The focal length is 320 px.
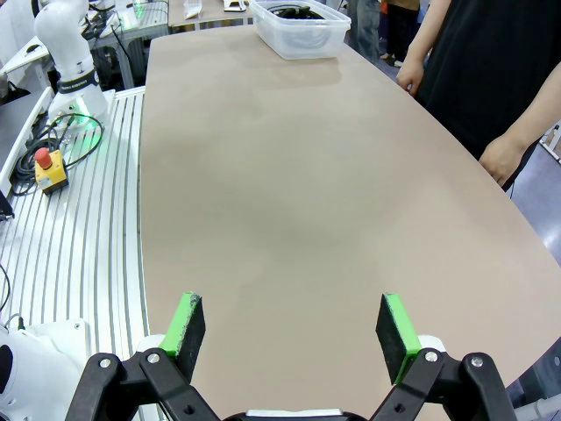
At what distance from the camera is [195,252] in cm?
37.9

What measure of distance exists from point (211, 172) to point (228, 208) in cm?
7.9

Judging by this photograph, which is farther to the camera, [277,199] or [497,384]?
[277,199]

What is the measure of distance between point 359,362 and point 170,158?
16.11 inches

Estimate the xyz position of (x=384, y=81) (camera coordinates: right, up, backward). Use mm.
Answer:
(260, 346, -719)

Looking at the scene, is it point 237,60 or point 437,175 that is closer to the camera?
point 437,175

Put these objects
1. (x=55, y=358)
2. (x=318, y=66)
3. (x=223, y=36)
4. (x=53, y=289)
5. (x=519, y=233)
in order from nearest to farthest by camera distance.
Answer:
1. (x=55, y=358)
2. (x=519, y=233)
3. (x=53, y=289)
4. (x=318, y=66)
5. (x=223, y=36)

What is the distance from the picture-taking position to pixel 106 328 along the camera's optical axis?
1.449ft

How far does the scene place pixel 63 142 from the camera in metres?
0.742

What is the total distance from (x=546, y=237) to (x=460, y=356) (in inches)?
80.43

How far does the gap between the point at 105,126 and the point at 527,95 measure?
1099mm

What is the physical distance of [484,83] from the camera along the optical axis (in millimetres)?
576

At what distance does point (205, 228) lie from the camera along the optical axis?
1.322ft

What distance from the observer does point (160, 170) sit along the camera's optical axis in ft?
1.544

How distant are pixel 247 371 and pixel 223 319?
0.063 m

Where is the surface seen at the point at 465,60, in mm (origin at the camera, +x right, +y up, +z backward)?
(432, 368, -587)

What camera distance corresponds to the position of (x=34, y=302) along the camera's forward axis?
45.0 cm

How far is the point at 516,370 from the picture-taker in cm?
28.0

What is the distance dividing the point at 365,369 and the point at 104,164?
72.5 centimetres

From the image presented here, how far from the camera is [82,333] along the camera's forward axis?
417mm

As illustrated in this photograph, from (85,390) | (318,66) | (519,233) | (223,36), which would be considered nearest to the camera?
(85,390)

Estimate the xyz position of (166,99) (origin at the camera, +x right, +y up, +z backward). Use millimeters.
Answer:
(-245, 255, -617)

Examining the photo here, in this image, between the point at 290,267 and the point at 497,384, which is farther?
the point at 290,267
